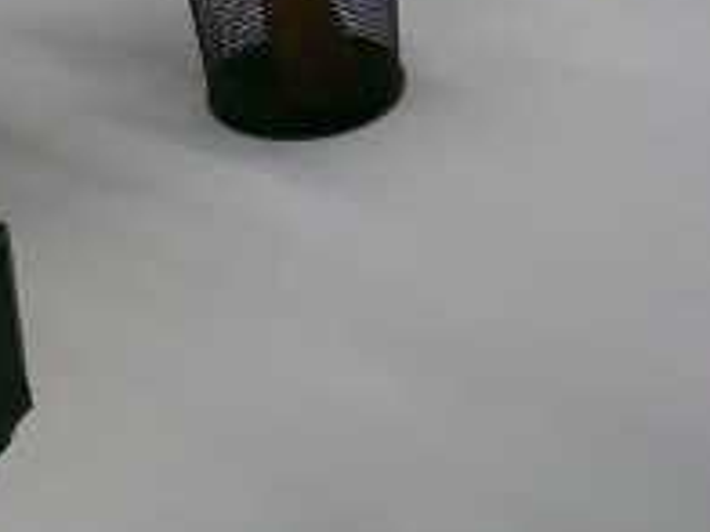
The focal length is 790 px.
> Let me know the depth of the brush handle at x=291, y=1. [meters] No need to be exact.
0.27 m
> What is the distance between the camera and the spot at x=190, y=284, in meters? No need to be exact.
0.24 m
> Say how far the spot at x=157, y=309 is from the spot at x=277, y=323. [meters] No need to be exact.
0.04 m
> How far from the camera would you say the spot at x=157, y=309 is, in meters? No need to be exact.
0.23 m
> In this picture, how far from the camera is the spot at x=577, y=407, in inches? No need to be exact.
8 in
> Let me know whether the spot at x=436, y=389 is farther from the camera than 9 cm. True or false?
true
